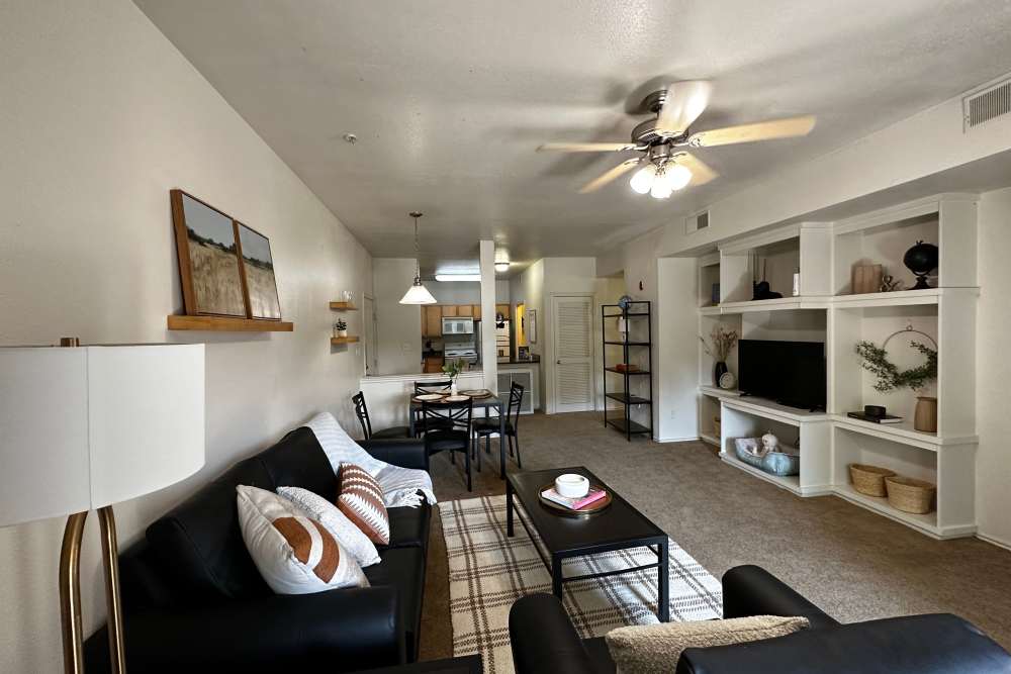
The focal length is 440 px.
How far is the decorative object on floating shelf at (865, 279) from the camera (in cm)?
341.2
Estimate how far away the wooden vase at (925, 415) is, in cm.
295.9
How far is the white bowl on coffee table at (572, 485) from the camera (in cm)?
233.2
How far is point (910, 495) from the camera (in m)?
3.03
